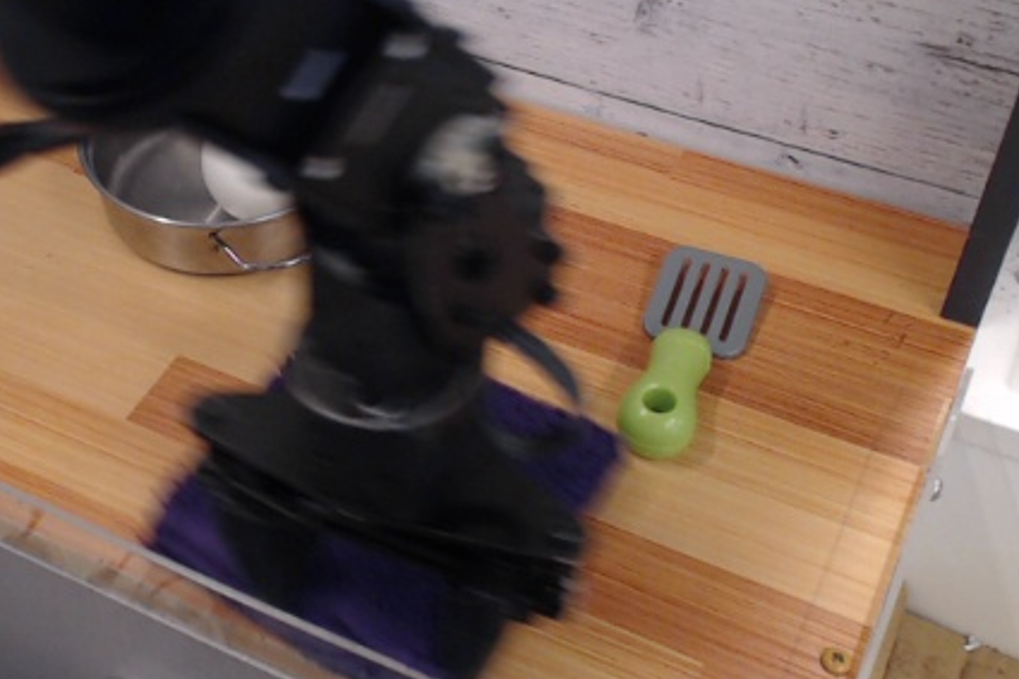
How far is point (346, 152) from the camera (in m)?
0.230
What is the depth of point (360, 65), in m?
0.224
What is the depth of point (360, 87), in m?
0.224
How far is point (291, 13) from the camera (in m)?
0.212
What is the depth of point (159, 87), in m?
0.185
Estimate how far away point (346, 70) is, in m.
0.225
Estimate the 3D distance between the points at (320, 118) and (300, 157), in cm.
0.7
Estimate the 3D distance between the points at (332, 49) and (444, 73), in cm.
2.1
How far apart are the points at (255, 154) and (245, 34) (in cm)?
3.6
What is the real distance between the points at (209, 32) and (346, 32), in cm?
4.7
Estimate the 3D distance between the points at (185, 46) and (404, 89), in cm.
5.6
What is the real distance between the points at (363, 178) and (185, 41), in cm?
5.8
